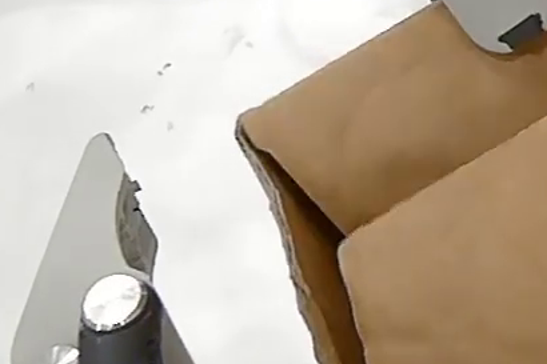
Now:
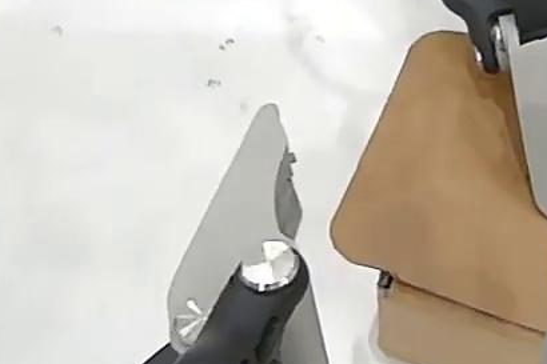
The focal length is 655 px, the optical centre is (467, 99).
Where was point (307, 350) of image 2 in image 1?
on the gripper
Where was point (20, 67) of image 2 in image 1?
out of view
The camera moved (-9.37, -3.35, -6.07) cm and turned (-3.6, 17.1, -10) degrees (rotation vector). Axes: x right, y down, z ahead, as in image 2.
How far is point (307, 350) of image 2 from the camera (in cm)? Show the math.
In image 1: it moves with the camera, so can't triangulate
Estimated depth ≈ 8.9 cm
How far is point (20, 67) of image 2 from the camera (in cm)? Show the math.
In image 1: out of view, so can't triangulate
Estimated depth ≈ 27.3 cm
